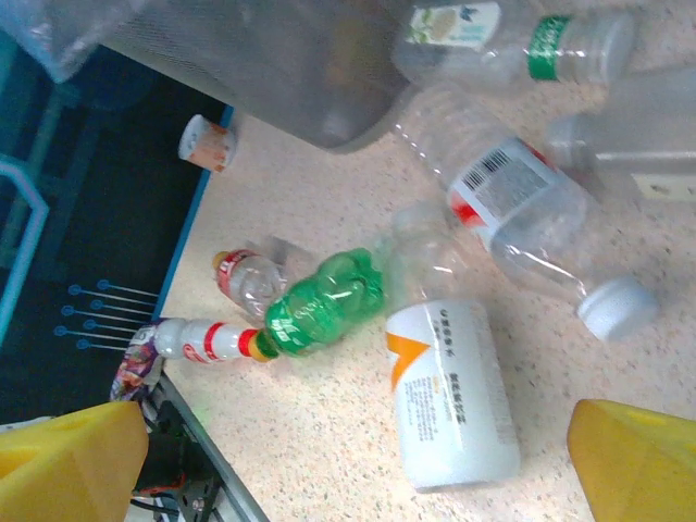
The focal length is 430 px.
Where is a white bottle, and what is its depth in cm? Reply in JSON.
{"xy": [458, 439], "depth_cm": 21.7}
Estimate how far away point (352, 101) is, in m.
0.37
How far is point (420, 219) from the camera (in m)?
0.31
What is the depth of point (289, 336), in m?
0.36
